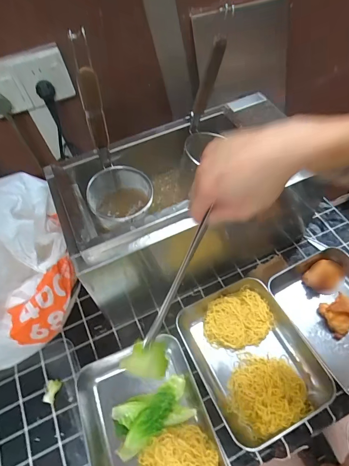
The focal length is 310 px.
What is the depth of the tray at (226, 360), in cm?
57.9
